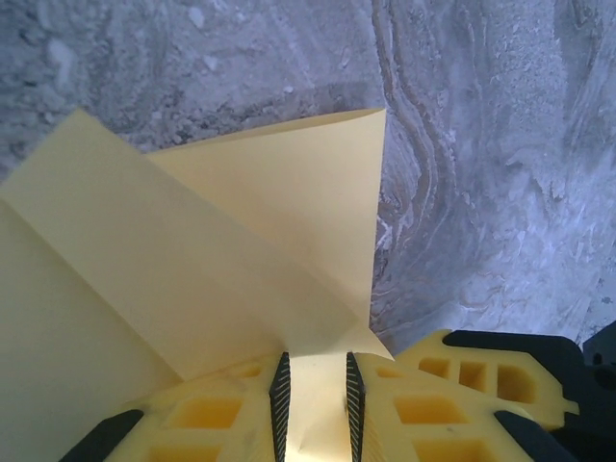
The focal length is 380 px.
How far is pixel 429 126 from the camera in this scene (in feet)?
0.378

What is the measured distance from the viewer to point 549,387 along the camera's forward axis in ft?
0.344

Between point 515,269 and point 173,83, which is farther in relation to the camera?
point 515,269

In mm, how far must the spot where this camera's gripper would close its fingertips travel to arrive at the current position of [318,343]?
11

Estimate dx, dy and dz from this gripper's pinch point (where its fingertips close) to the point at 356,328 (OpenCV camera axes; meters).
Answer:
(0.012, -0.006, 0.021)

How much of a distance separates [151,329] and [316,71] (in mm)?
61

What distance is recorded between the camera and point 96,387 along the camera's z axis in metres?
0.065

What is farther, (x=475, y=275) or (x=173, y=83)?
(x=475, y=275)

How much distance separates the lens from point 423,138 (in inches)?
4.53

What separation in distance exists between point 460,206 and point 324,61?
9.2 centimetres

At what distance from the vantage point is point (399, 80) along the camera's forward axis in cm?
9.9

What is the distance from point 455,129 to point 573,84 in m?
0.119

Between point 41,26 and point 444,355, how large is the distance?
0.416 ft

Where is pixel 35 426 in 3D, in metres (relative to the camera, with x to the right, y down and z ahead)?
(-0.045, 0.032, 0.061)

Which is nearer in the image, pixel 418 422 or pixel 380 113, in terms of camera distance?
pixel 418 422

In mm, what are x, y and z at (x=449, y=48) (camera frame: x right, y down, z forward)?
(40, -54, 110)

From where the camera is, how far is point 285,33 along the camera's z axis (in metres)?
0.072

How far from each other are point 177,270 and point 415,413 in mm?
51

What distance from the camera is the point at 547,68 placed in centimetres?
16.6

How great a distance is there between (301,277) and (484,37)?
9.9 cm

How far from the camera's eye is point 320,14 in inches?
2.98

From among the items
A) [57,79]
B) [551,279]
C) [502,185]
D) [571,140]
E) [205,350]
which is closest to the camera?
[57,79]

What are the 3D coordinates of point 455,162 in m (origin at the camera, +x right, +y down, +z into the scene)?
(0.051, -0.025, 0.134)

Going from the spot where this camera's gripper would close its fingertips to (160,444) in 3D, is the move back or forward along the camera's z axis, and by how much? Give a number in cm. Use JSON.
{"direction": "back", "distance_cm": 3.8}

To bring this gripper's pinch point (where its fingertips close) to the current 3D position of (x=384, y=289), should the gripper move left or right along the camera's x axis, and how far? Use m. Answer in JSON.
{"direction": "right", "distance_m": 0.023}

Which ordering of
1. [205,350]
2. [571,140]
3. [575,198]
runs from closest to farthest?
[205,350], [571,140], [575,198]

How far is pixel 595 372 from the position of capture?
0.351 feet
